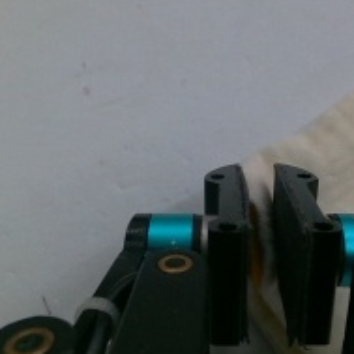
What's the range from the camera to the surface at (298, 267), in cm? Return JSON. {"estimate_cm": 7.4}
Measured from the camera, is the surface at (100, 32) farther than the surface at (143, 210)? Return JSON. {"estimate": true}
Can you tell how far the surface at (86, 270) is from the camera, in cm? Return JSON. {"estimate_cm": 11.1}
Tell me the distance from the viewpoint to the surface at (105, 207). I need it in cm. Return JSON. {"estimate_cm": 12.0}
